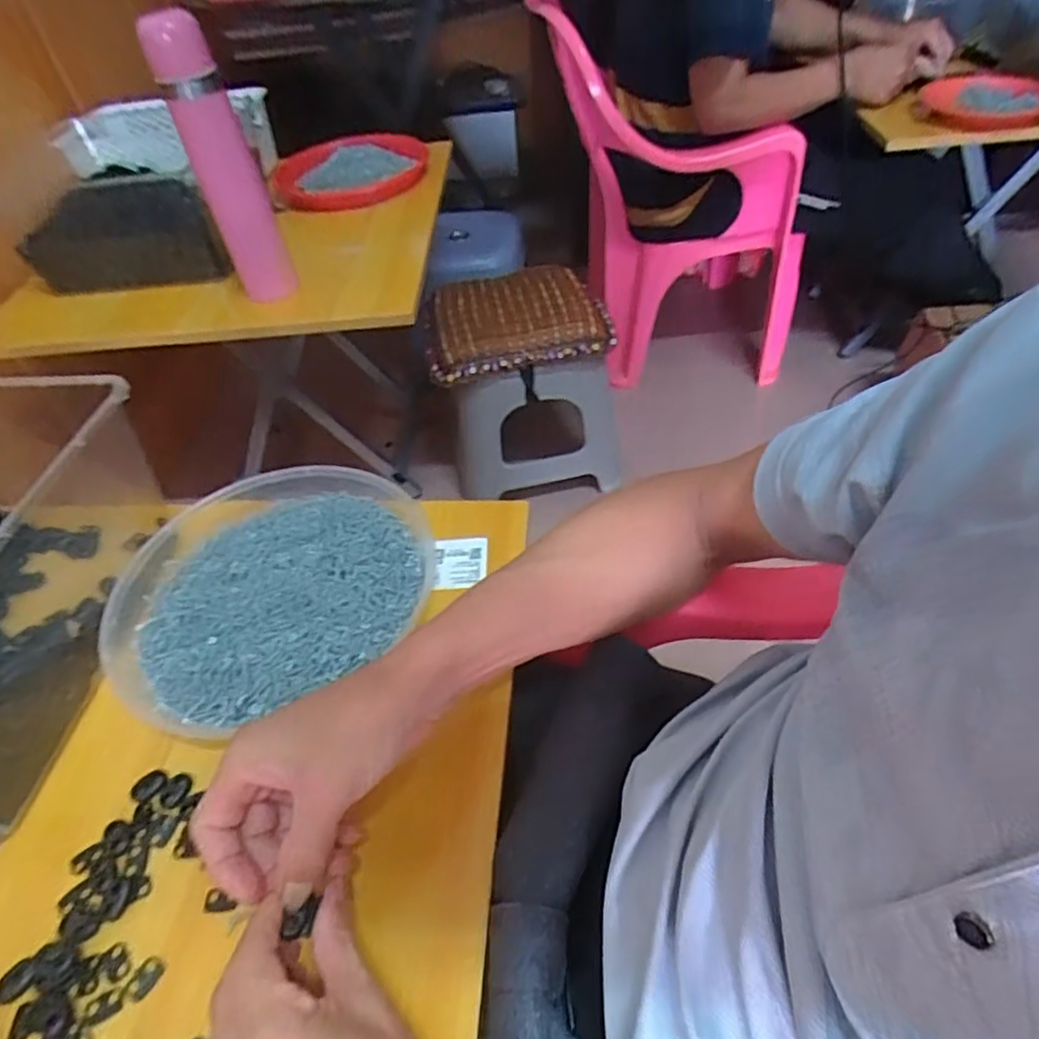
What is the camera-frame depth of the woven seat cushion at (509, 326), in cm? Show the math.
Edges: (427, 343), (607, 313)
Physical size across the line of sight ≈ 30.6 cm
Apparent size = √((607 - 427)² + (343 - 313)²) = 182 px
Focal length ≈ 640 px
Depth = focal length · physical size / apparent size = 640 · 30.6 / 182 = 107.6 cm
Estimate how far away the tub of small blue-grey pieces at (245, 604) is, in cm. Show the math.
Edges: (103, 675), (418, 504)
Physical size across the line of sight ≈ 26.8 cm
Apparent size = √((418 - 103)² + (675 - 504)²) = 358 px
Depth = focal length · physical size / apparent size = 640 · 26.8 / 358 = 47.9 cm
